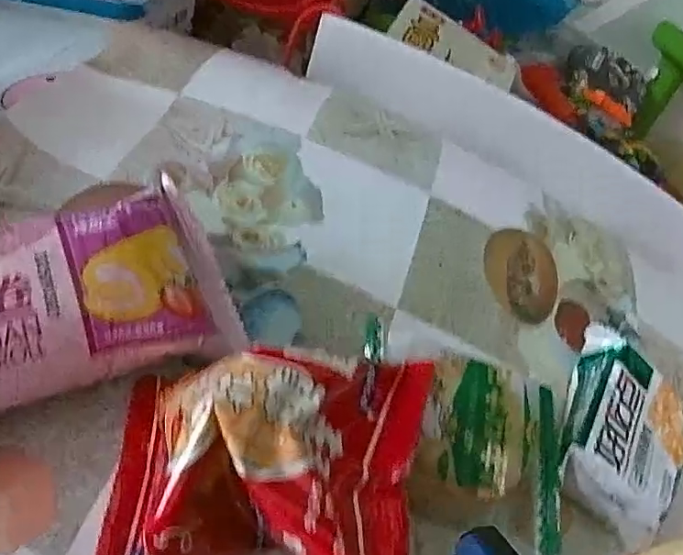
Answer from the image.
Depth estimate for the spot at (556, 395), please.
around 212 millimetres
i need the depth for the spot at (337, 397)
around 126 millimetres
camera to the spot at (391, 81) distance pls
around 313 millimetres
